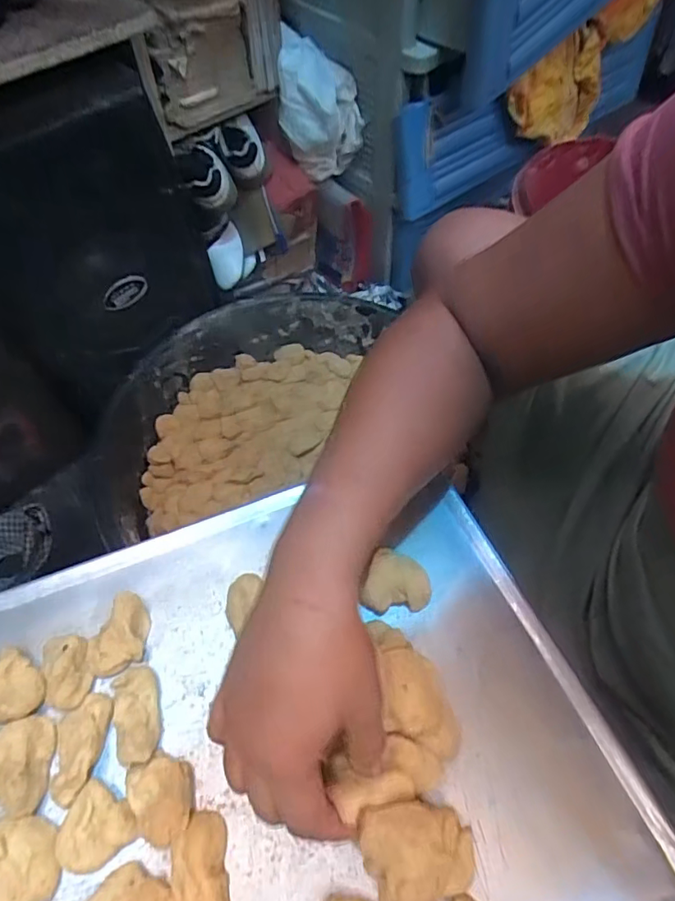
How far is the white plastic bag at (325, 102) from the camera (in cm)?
83.7
